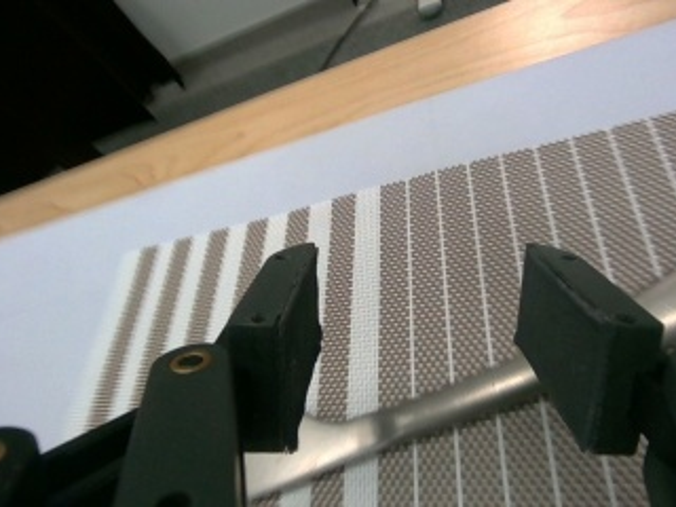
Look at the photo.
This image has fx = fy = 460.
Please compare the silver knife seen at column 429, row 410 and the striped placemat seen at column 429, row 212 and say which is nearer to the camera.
the silver knife
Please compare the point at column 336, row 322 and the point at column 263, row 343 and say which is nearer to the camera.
the point at column 263, row 343
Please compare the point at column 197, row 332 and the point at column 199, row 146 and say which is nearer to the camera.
the point at column 197, row 332
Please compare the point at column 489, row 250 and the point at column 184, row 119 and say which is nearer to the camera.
the point at column 489, row 250
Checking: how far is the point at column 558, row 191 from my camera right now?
6.1 inches
